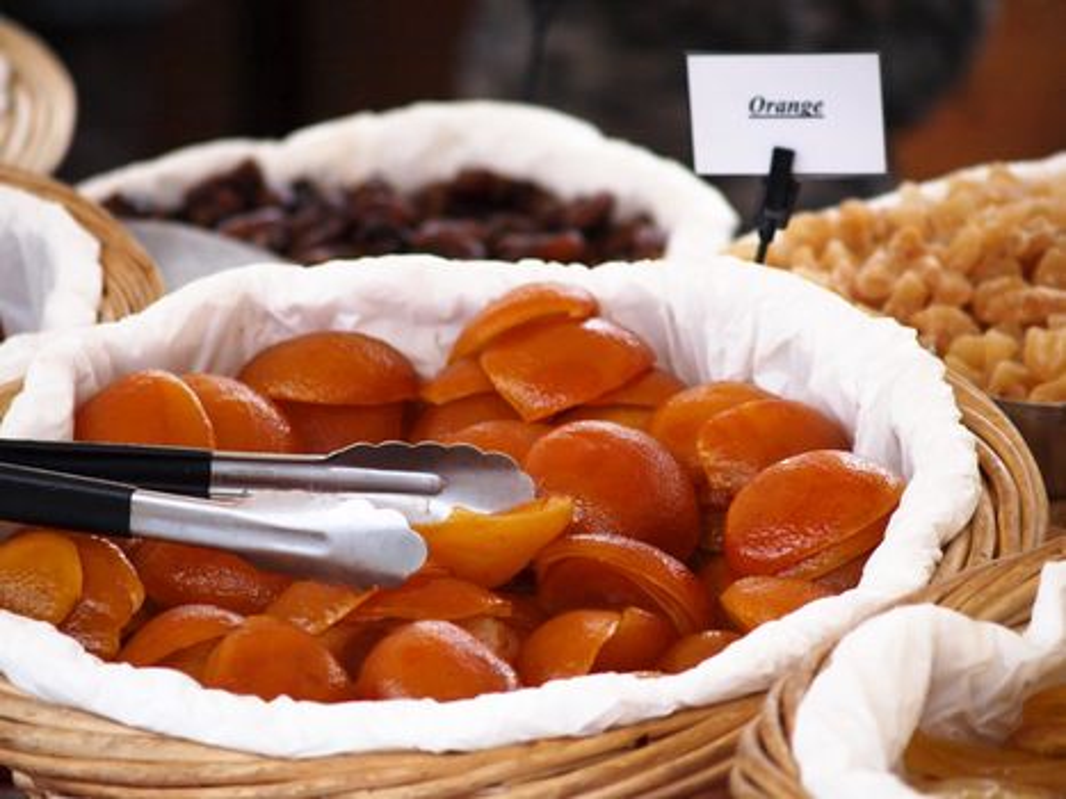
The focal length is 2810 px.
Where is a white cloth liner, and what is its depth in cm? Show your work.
Pixel: (450, 151)
Edges: (85, 183), (729, 206)
Span in the image = sqrt((729 - 85)^2 + (206 - 183)^2) = 644 px
Actual span ≈ 39.9 cm
Distance = focal length * actual span / span in the image = 2810 * 39.9 / 644 = 174.1 cm
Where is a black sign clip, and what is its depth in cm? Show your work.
Pixel: (777, 199)
Edges: (761, 261), (786, 147)
Span in the image = sqrt((786 - 761)^2 + (261 - 147)^2) = 117 px
Actual span ≈ 5.2 cm
Distance = focal length * actual span / span in the image = 2810 * 5.2 / 117 = 124.9 cm
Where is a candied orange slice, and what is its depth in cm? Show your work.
Pixel: (332, 370)
Edges: (240, 370), (414, 373)
Span in the image = sqrt((414 - 240)^2 + (373 - 370)^2) = 174 px
Actual span ≈ 7.6 cm
Distance = focal length * actual span / span in the image = 2810 * 7.6 / 174 = 122.7 cm
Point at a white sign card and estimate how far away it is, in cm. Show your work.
Pixel: (786, 113)
Edges: (692, 110), (882, 117)
Span in the image = sqrt((882 - 692)^2 + (117 - 110)^2) = 190 px
Actual span ≈ 8.4 cm
Distance = focal length * actual span / span in the image = 2810 * 8.4 / 190 = 124.2 cm
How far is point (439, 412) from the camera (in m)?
1.233
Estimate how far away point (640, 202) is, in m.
1.656
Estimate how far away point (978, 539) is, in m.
1.089
